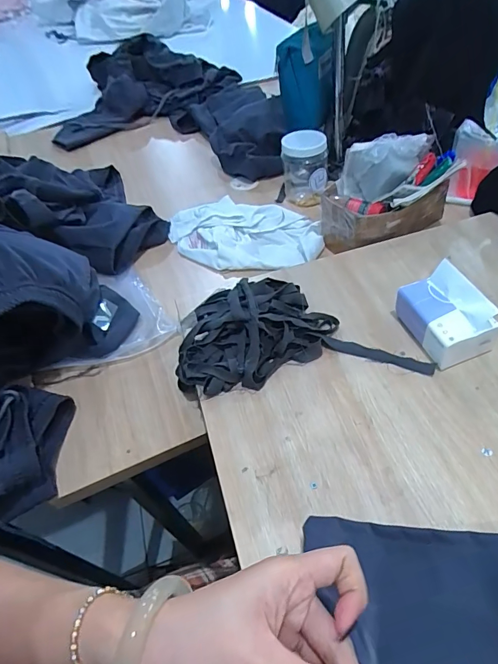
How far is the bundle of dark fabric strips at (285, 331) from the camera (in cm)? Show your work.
Edge pixels: (179, 390), (433, 364)
Real span: about 35.2 cm
Span in pixels = sqrt((433 - 179)^2 + (390 - 364)^2) = 255 px
Focal length: about 400 px
Distance = focal length * real span / span in pixels = 400 * 35.2 / 255 = 55.2 cm
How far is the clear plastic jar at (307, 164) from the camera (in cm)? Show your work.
Edge pixels: (304, 129), (304, 207)
Real span: about 16.6 cm
Span in pixels = 207 - 129 = 78 px
Distance = focal length * real span / span in pixels = 400 * 16.6 / 78 = 85.1 cm
